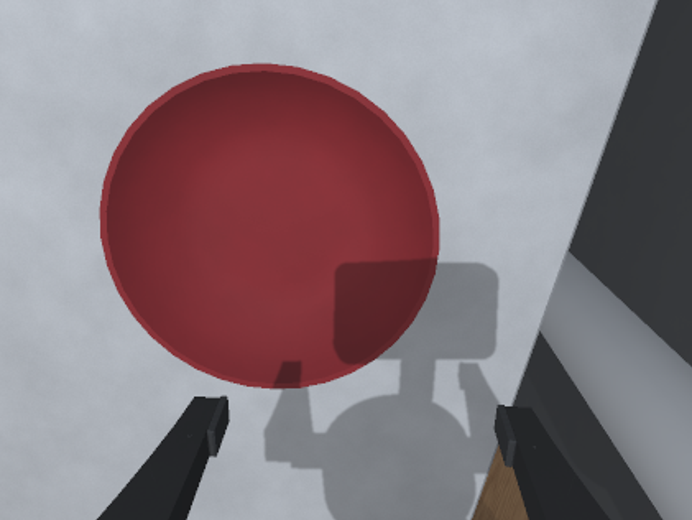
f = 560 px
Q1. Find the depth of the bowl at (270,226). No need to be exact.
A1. Roughly 27 cm.

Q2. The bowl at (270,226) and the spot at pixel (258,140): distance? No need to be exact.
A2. Roughly 4 cm.

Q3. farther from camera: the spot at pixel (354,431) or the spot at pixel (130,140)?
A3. The spot at pixel (354,431).

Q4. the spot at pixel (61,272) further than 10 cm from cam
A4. Yes.

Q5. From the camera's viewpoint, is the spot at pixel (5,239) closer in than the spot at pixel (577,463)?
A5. Yes.

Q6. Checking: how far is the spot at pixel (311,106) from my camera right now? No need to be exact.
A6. Roughly 24 cm.

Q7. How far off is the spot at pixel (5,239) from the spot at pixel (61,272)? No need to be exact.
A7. Roughly 3 cm.

